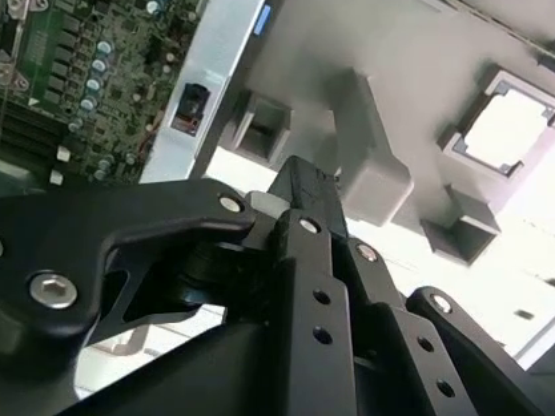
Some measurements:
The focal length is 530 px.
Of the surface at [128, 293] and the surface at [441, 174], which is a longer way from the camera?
The surface at [441, 174].
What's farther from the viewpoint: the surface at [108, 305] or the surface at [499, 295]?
The surface at [499, 295].
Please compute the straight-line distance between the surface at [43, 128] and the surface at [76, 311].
0.327 meters.
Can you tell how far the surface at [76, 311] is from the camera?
0.070 meters.
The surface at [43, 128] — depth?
0.360 meters.
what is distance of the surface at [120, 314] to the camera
0.100 meters.
